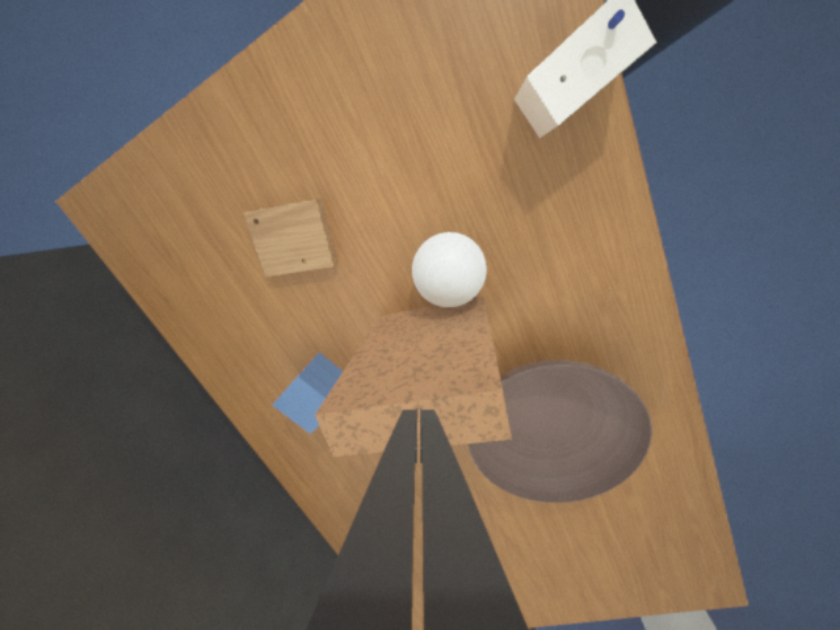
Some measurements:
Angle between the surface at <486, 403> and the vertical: 90 deg
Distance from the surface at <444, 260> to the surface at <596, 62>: 16.1 cm
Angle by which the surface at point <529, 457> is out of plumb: 59 deg
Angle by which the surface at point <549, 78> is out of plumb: 90 deg
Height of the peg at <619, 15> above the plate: 0.9 cm
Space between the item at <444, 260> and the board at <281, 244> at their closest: 8.5 cm
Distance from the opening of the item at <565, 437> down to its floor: 4.2 cm
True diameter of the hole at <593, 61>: 1.6 cm
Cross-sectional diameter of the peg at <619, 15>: 0.6 cm
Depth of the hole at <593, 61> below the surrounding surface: 0.4 cm
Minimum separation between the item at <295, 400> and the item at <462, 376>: 7.0 cm
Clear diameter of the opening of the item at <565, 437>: 17.7 cm
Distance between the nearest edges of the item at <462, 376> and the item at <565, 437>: 3.8 cm
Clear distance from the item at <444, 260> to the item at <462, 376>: 0.8 cm
